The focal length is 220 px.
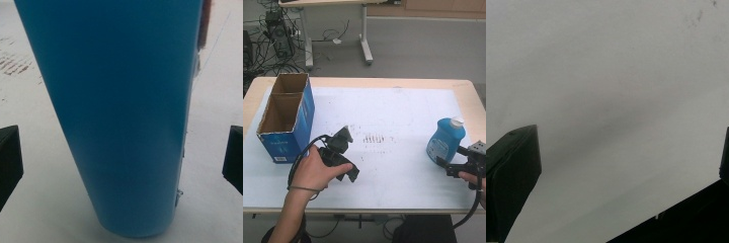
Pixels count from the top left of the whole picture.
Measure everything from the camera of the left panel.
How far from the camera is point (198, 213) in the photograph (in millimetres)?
124

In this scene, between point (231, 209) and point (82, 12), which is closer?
point (82, 12)

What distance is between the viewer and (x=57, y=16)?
4.0 cm

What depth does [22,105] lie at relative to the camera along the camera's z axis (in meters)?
0.21

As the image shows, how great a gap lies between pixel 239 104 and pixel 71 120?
0.16m

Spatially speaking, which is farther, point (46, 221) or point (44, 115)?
point (44, 115)

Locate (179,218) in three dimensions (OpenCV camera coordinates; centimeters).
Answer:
(3.1, 5.3, 12.3)

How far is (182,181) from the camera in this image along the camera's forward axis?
13.8cm

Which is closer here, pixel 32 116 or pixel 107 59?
pixel 107 59

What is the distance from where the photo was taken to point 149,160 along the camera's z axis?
6.6 centimetres

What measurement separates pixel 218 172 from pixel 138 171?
9.1cm

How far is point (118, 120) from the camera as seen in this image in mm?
55

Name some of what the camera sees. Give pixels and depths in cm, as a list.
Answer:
- blue plastic bottle (120,116): 5.4 cm

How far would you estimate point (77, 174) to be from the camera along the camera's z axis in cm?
14.7

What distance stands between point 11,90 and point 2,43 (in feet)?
0.48

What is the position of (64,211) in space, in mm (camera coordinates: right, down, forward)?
(-34, 54, 129)

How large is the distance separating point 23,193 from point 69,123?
10.5cm

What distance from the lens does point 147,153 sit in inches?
2.50
